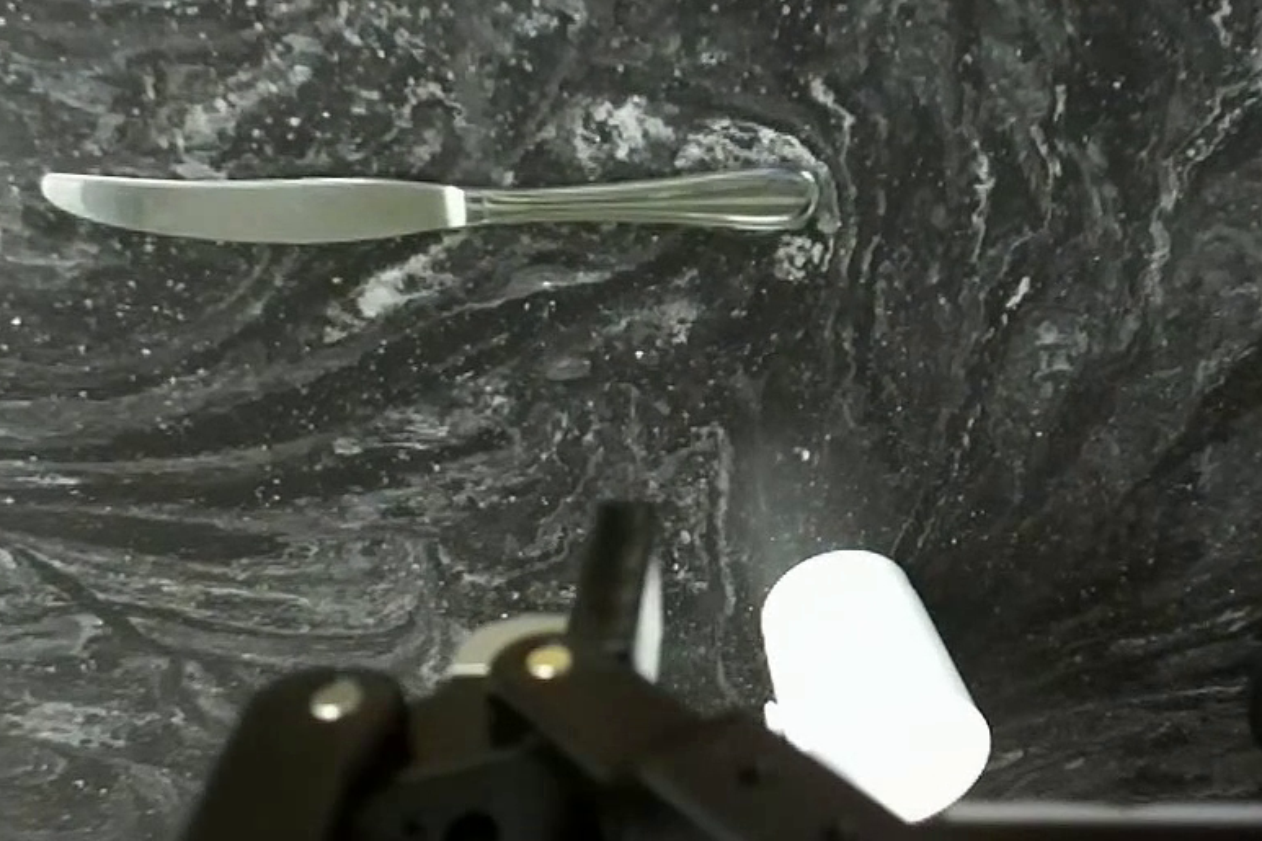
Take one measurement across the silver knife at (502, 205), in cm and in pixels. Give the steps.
Actual span ≈ 23.3 cm
Edge pixels: (58, 209), (831, 203)
Span in the image = √((831 − 58)² + (209 − 203)²) = 773 px
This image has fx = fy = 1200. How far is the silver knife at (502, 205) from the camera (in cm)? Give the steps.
Distance = focal length × actual span / span in the image = 1200 × 23.3 / 773 = 36.2 cm
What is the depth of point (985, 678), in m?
0.54
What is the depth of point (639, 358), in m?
0.41
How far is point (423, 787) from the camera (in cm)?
10.9
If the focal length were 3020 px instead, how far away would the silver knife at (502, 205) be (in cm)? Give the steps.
Distance = focal length × actual span / span in the image = 3020 × 23.3 / 773 = 91.0 cm
